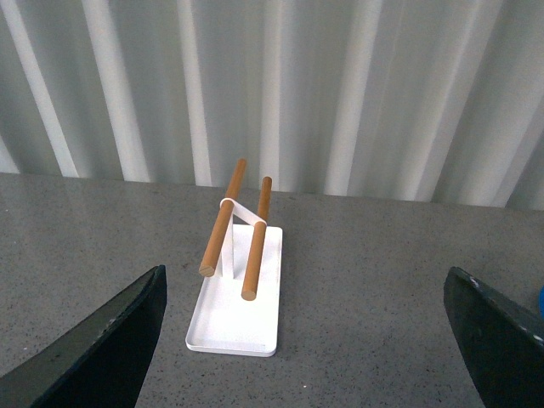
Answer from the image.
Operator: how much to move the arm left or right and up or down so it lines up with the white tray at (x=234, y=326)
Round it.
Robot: left 2 in, down 10 in
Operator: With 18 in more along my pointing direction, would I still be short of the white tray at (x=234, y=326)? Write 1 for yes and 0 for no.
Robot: 0
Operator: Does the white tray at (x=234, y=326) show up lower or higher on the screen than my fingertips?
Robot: lower
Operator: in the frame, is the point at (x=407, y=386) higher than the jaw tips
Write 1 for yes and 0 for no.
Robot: 0
